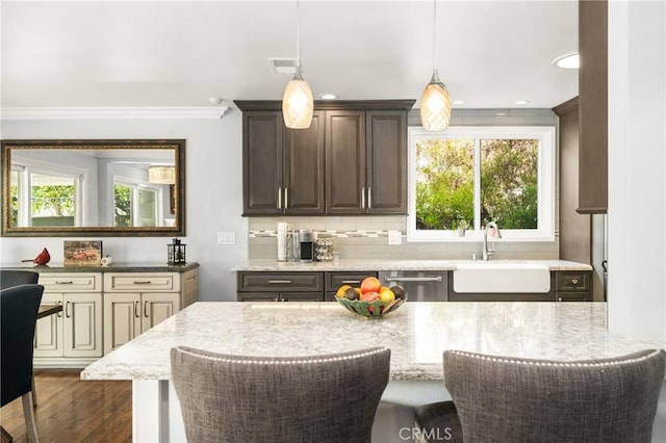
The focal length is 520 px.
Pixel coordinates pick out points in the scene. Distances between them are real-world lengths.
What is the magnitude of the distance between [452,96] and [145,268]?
2.90 metres

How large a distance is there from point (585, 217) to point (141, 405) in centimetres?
385

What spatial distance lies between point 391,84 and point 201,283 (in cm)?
246

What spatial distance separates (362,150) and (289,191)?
2.34 ft

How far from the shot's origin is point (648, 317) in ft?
5.66

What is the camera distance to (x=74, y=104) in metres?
4.56

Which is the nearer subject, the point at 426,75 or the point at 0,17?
the point at 0,17

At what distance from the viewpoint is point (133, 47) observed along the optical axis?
304cm

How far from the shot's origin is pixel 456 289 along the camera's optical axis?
411 centimetres

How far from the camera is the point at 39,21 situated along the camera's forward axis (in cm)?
265

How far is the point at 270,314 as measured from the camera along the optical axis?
215 cm

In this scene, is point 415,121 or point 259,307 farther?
point 415,121

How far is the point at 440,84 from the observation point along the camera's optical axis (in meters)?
2.02

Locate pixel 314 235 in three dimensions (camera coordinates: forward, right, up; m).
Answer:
(4.64, -0.16, -0.13)

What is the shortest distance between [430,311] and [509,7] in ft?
4.93

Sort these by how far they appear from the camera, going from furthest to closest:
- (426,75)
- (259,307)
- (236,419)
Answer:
(426,75), (259,307), (236,419)

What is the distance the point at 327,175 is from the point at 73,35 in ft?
7.15

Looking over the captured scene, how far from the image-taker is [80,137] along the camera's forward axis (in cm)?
482

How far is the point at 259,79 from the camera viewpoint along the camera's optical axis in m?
3.72

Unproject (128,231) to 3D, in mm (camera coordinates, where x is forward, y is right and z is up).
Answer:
(4801, -1887, -91)

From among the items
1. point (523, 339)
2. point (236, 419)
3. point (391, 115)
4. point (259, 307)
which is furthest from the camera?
point (391, 115)

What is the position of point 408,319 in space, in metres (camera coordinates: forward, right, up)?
(2.03, 0.29, -0.38)

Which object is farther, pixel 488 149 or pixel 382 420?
pixel 488 149
